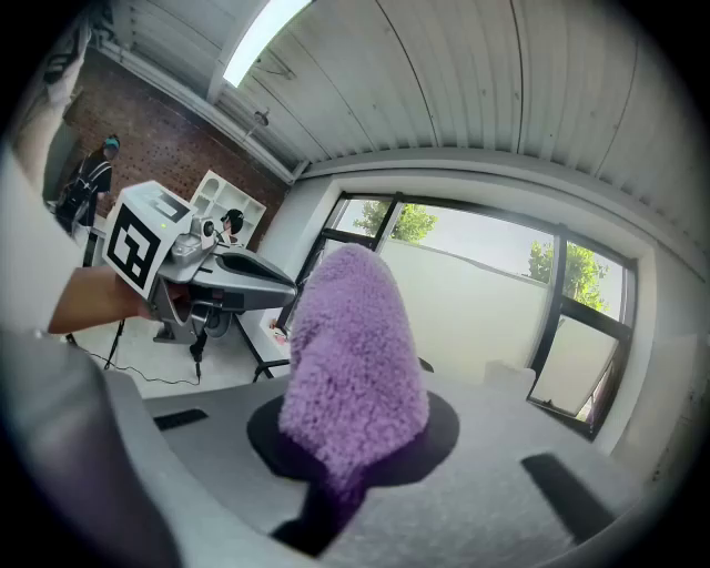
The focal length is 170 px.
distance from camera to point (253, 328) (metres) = 2.06
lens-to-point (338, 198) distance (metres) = 2.39
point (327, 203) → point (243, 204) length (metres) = 1.31
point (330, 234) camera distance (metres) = 2.22
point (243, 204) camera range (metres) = 2.14
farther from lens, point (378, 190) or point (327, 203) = point (327, 203)
